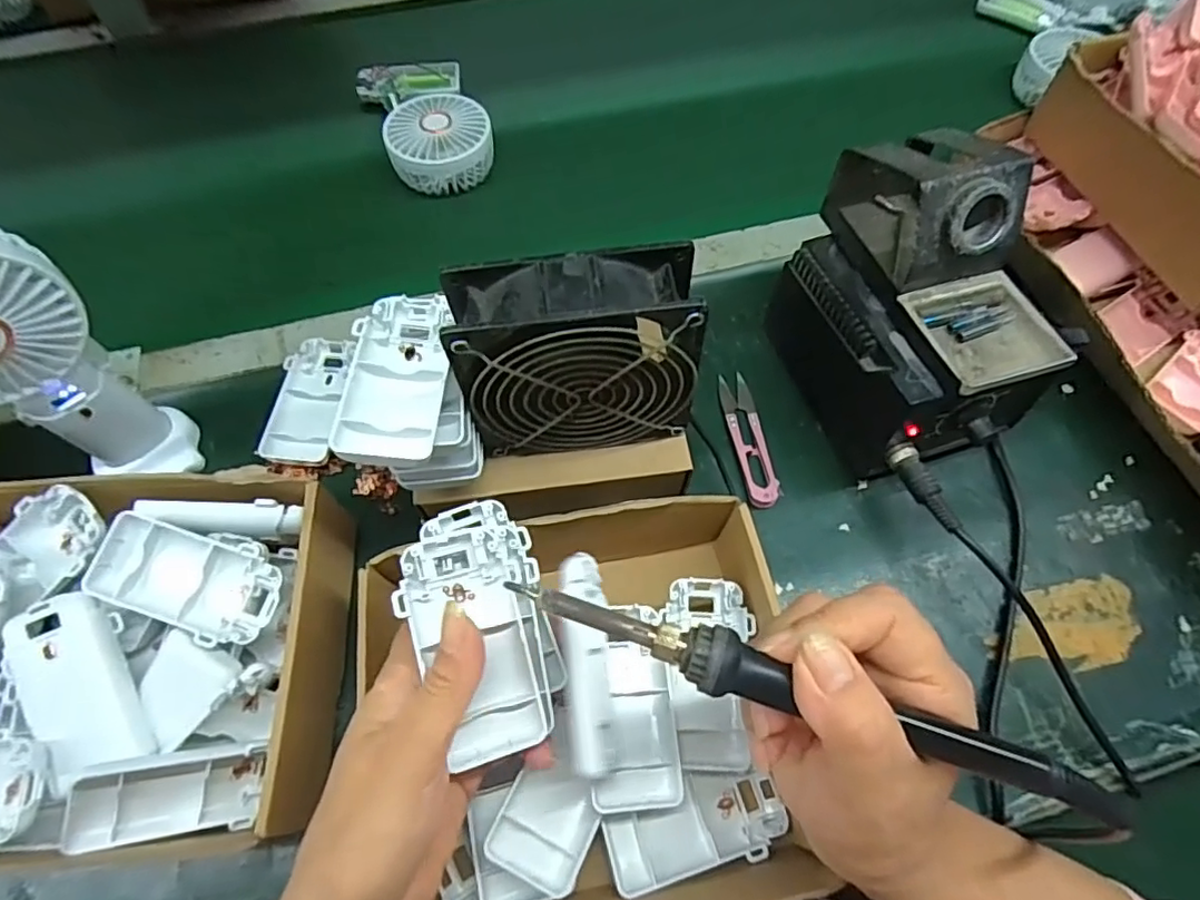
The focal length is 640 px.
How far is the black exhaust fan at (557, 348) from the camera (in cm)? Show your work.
Endpoints: (441, 338), (703, 338)
True size ~ 13.7 cm
Apparent size = 703 - 441 = 262 px
Distance = focal length * true size / apparent size = 640 * 13.7 / 262 = 33.5 cm
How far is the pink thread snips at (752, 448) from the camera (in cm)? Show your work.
Endpoints: (722, 375), (761, 508)
True size ~ 9.5 cm
Apparent size = sqrt((761 - 722)**2 + (508 - 375)**2) = 139 px
Distance = focal length * true size / apparent size = 640 * 9.5 / 139 = 43.7 cm
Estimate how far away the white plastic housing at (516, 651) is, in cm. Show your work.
Endpoints: (438, 514), (520, 753)
True size ~ 11.1 cm
Apparent size = sqrt((520 - 438)**2 + (753 - 514)**2) = 253 px
Distance = focal length * true size / apparent size = 640 * 11.1 / 253 = 28.1 cm
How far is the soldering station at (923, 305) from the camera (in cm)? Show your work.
Endpoints: (877, 144), (947, 451)
True size ~ 19.5 cm
Apparent size = sqrt((947 - 877)**2 + (451 - 144)**2) = 315 px
Distance = focal length * true size / apparent size = 640 * 19.5 / 315 = 39.6 cm
